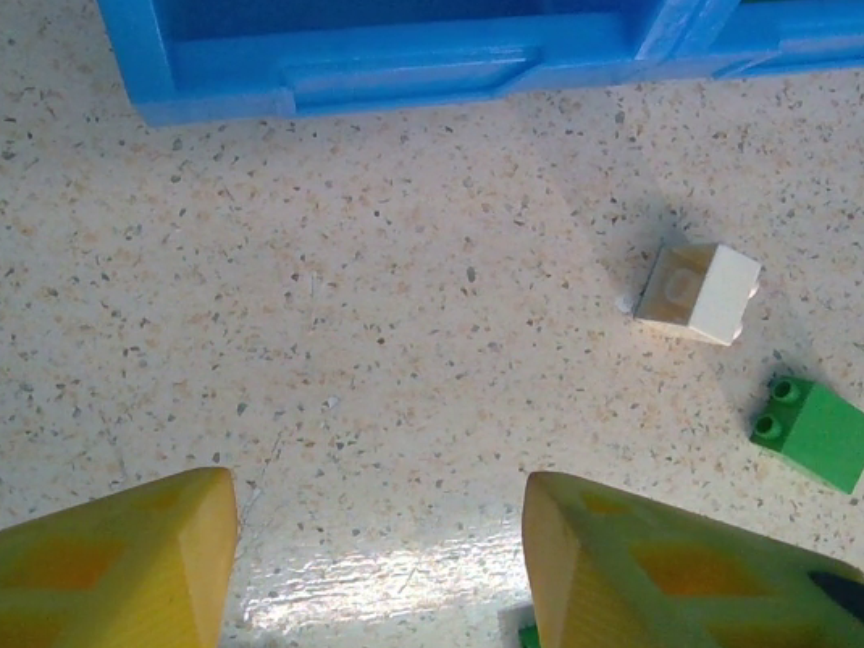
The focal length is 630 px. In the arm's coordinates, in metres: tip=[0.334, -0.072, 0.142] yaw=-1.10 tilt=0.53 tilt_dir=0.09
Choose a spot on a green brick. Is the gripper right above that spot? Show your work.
Green brick: at (816, 429)
Going straight down, the gripper lands at: (301, 376)
Gap right in the image ≈ 0.198 m
Gap up in the image ≈ -0.023 m
Image right, in the arm's axes = (cos(yaw), sin(yaw)) = (cos(-1.10), sin(-1.10)) = (0.454, -0.891)
Image up, in the arm's axes = (-sin(yaw), cos(yaw)) = (0.891, 0.454)
Move = gap right × image right + gap up × image up = 0.198 × (0.454, -0.891) + (-0.023) × (0.891, 0.454) = (0.069, -0.187) m
Goal = tip + move = (0.334, -0.072) + (0.069, -0.187) = (0.403, -0.259) m
Length of the move = √(0.069² + (-0.187)²) = 0.199 m
Lined up (within 0.02 m)? 0.199 ≥ 0.02, so no
